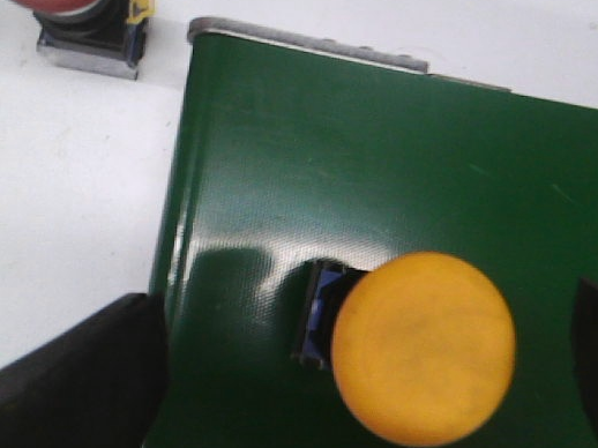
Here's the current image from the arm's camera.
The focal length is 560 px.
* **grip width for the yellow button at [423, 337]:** 3.8 centimeters.
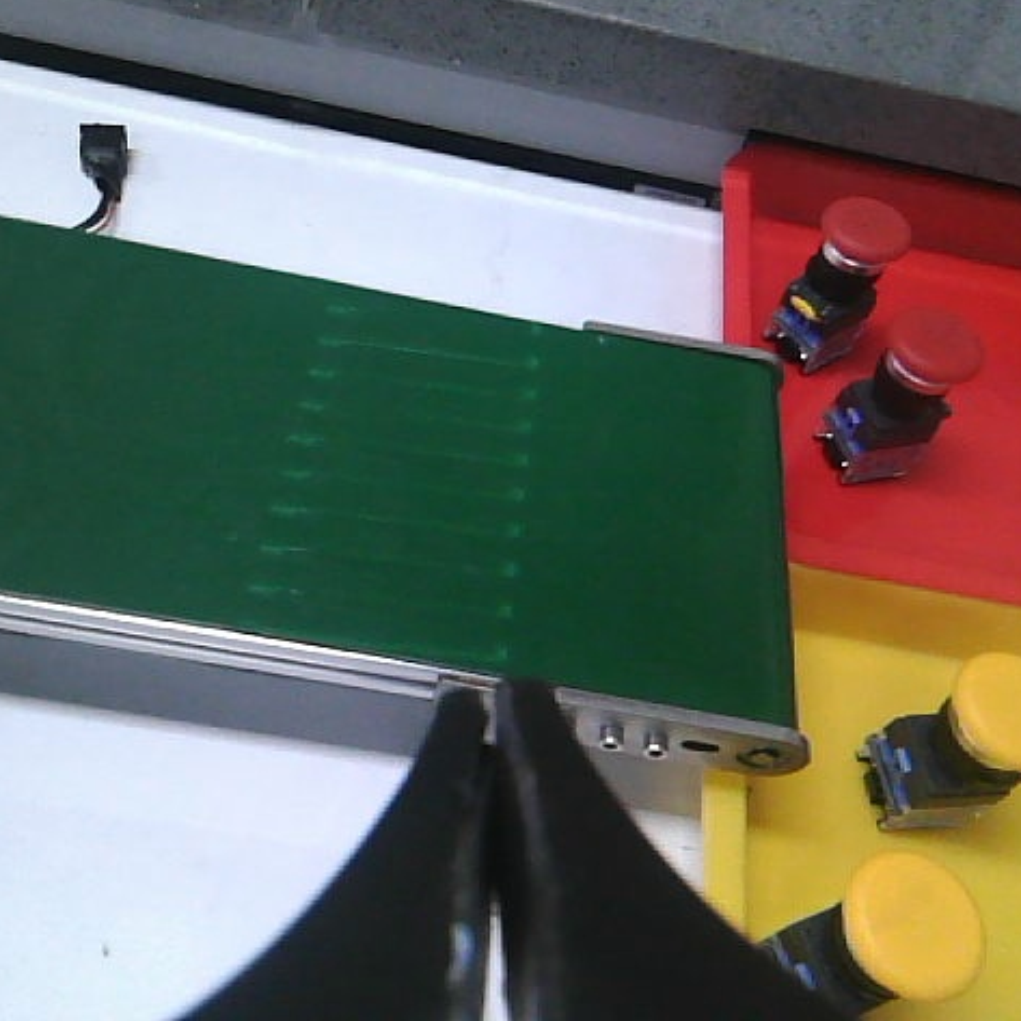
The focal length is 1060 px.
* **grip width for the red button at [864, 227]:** 3.6 centimeters.
